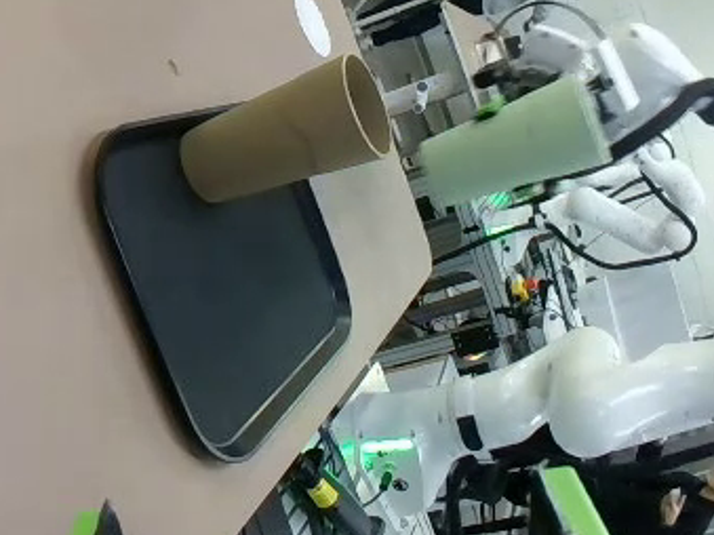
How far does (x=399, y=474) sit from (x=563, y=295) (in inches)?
74.08

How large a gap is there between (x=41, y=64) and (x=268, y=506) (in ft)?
1.811

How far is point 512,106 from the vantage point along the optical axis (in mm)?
690

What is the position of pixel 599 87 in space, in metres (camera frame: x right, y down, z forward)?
(0.253, -0.185, 0.752)

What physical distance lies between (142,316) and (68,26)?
0.719ft

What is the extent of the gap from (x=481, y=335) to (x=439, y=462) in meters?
1.621

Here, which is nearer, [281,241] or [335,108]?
[335,108]

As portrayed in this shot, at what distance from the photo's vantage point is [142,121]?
540 mm

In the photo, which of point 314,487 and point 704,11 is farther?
point 704,11

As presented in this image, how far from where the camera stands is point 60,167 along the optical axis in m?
0.468

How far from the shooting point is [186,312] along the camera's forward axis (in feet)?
1.848

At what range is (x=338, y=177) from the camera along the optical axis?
0.938m

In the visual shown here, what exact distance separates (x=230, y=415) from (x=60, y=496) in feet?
0.647

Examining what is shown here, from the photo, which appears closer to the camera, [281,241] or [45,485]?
[45,485]

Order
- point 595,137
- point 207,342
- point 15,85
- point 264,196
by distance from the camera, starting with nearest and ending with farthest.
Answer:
1. point 15,85
2. point 207,342
3. point 595,137
4. point 264,196

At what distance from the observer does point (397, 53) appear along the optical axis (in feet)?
11.613

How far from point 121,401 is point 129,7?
0.329m

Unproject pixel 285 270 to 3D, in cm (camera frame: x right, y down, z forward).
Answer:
(-6.9, 0.3, 73.3)

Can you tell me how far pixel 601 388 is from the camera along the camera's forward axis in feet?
3.133

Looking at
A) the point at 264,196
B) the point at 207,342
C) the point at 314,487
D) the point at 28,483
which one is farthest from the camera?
the point at 314,487

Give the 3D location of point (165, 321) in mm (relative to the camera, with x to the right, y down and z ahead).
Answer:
(-137, 39, 535)

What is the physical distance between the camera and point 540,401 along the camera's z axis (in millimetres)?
1019

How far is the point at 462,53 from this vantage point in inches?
95.17
